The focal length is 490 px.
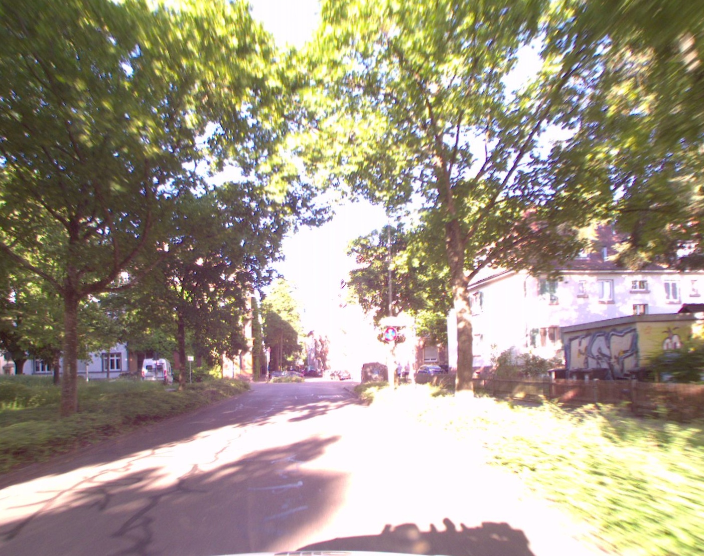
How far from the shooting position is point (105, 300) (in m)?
23.3

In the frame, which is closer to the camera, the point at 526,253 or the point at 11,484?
the point at 11,484

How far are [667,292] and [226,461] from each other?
32019 millimetres

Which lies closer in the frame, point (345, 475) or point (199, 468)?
point (345, 475)

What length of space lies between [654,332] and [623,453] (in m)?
13.5

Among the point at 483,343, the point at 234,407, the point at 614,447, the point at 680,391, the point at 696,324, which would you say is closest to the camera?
the point at 614,447

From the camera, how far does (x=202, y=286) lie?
22.5m

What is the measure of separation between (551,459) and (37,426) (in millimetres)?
8578

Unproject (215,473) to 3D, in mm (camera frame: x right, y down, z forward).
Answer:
(-2099, 2925, 6882)

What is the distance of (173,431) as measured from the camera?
12.4 metres

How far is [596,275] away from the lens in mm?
31082

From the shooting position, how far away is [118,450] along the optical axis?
926 centimetres

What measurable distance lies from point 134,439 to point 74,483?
4.88m

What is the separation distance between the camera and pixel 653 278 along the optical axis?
31.8 m

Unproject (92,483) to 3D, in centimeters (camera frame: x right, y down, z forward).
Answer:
(-377, 290, 632)

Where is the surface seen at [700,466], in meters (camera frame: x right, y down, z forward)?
(3.15, 1.72, 4.54)

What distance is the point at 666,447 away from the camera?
4711mm

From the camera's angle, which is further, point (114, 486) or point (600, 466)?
point (114, 486)

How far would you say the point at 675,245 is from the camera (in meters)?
19.4

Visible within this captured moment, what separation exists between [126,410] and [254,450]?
5535 mm

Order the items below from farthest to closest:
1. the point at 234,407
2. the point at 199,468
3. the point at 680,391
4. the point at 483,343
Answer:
the point at 483,343 → the point at 234,407 → the point at 680,391 → the point at 199,468

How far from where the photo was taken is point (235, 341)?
31584mm

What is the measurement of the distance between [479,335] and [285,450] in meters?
27.1
